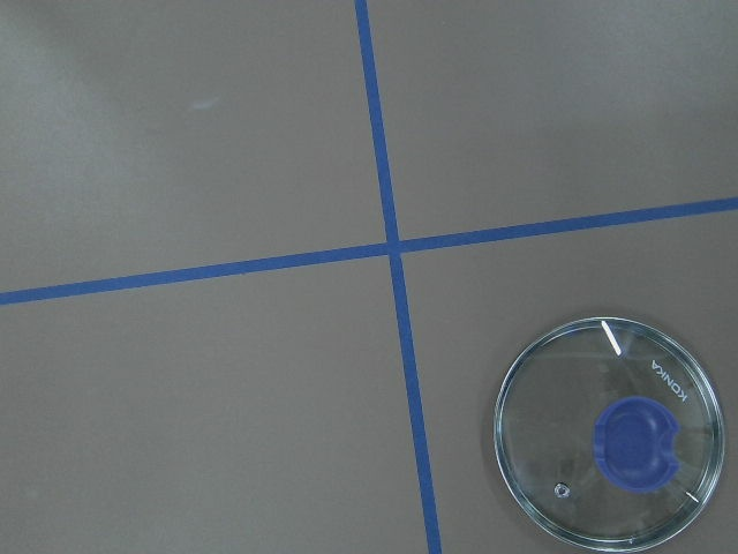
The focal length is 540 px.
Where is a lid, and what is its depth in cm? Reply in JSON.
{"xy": [611, 443], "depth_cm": 37.1}
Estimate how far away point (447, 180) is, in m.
0.445
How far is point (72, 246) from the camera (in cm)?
44.6
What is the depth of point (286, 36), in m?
0.462
